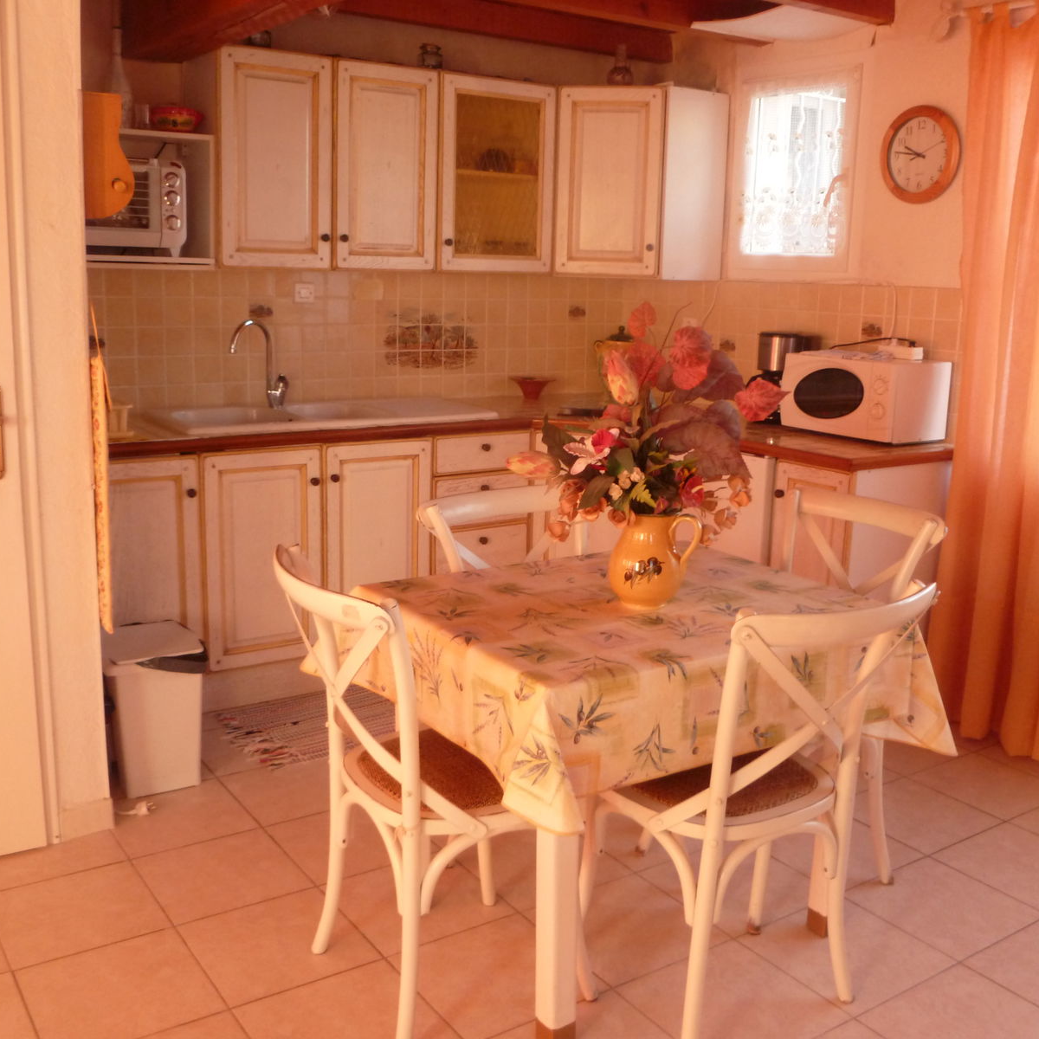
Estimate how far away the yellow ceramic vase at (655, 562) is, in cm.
226.8
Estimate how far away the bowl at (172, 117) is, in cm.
356.4
